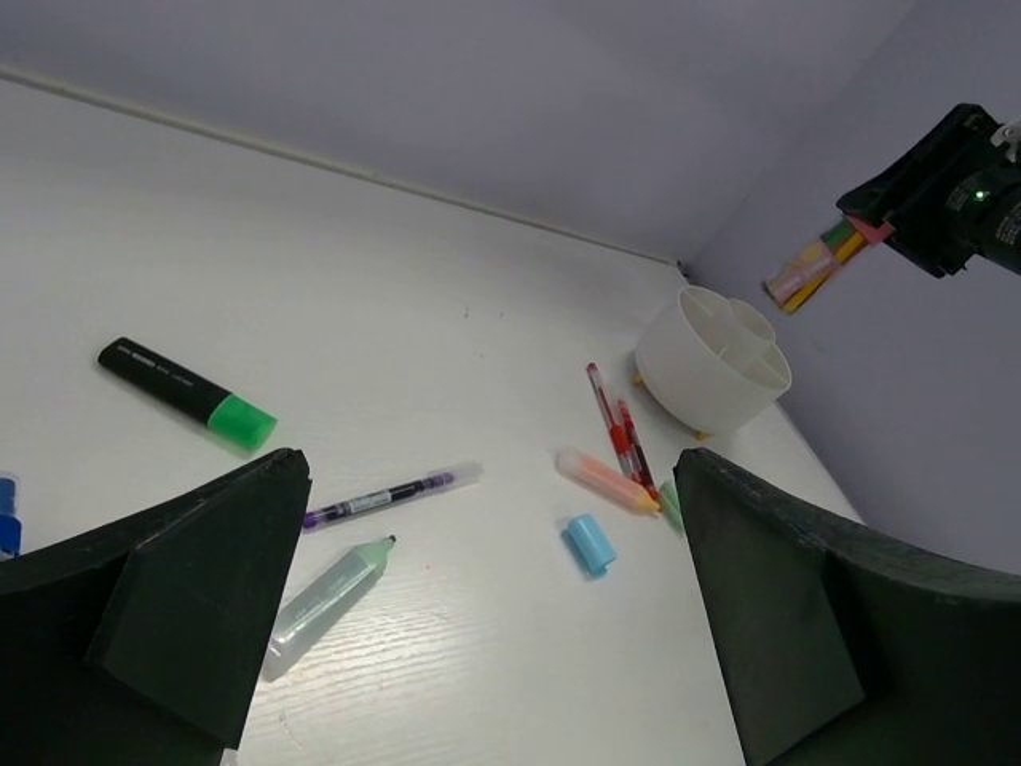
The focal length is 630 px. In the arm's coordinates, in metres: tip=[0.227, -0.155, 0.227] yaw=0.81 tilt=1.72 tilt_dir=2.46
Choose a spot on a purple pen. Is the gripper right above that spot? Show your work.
Purple pen: pixel (388, 498)
Spot straight below the gripper: (263, 755)
Error right in the image ~ 0.032 m
Error up in the image ~ 0.152 m
Image right, in the arm's axes = (cos(yaw), sin(yaw)) = (cos(0.81), sin(0.81)) = (0.689, 0.724)
Image up, in the arm's axes = (-sin(yaw), cos(yaw)) = (-0.724, 0.689)
Move = error right * image right + error up * image up = 0.032 * (0.689, 0.724) + 0.152 * (-0.724, 0.689) = (-0.088, 0.128) m
Goal = tip + move = (0.227, -0.155) + (-0.088, 0.128) = (0.139, -0.027) m
Distance to move = sqrt((-0.088)**2 + 0.128**2) = 0.155 m
Lined up (within 0.02 m)? 0.155 >= 0.02, so no
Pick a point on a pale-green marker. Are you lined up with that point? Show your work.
Pale-green marker: pixel (327, 588)
Spot straight below the gripper: (263, 755)
Error right in the image ~ 0.008 m
Error up in the image ~ 0.081 m
Image right, in the arm's axes = (cos(yaw), sin(yaw)) = (cos(0.81), sin(0.81)) = (0.689, 0.724)
Image up, in the arm's axes = (-sin(yaw), cos(yaw)) = (-0.724, 0.689)
Move = error right * image right + error up * image up = 0.008 * (0.689, 0.724) + 0.081 * (-0.724, 0.689) = (-0.053, 0.062) m
Goal = tip + move = (0.227, -0.155) + (-0.053, 0.062) = (0.174, -0.093) m
Distance to move = sqrt((-0.053)**2 + 0.062**2) = 0.082 m
Lined up (within 0.02 m)? 0.082 >= 0.02, so no
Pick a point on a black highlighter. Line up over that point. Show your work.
Black highlighter: pixel (184, 388)
Spot straight below the gripper: (263, 755)
Error right in the image ~ -0.103 m
Error up in the image ~ 0.175 m
Image right, in the arm's axes = (cos(yaw), sin(yaw)) = (cos(0.81), sin(0.81)) = (0.689, 0.724)
Image up, in the arm's axes = (-sin(yaw), cos(yaw)) = (-0.724, 0.689)
Move = error right * image right + error up * image up = -0.103 * (0.689, 0.724) + 0.175 * (-0.724, 0.689) = (-0.198, 0.046) m
Goal = tip + move = (0.227, -0.155) + (-0.198, 0.046) = (0.029, -0.109) m
Distance to move = sqrt((-0.198)**2 + 0.046**2) = 0.203 m
Lined up before moving (within 0.02 m)? 0.203 >= 0.02, so no
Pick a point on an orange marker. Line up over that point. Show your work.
Orange marker: pixel (603, 479)
Spot straight below the gripper: (263, 755)
Error right in the image ~ 0.207 m
Error up in the image ~ 0.239 m
Image right, in the arm's axes = (cos(yaw), sin(yaw)) = (cos(0.81), sin(0.81)) = (0.689, 0.724)
Image up, in the arm's axes = (-sin(yaw), cos(yaw)) = (-0.724, 0.689)
Move = error right * image right + error up * image up = 0.207 * (0.689, 0.724) + 0.239 * (-0.724, 0.689) = (-0.030, 0.315) m
Goal = tip + move = (0.227, -0.155) + (-0.030, 0.315) = (0.197, 0.160) m
Distance to move = sqrt((-0.030)**2 + 0.315**2) = 0.316 m
Lined up before moving (within 0.02 m)? 0.316 >= 0.02, so no
